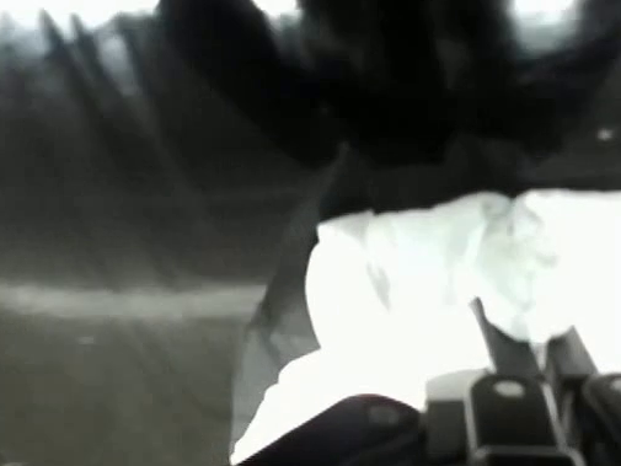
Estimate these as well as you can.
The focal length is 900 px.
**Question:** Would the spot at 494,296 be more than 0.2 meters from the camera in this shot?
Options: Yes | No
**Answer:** No

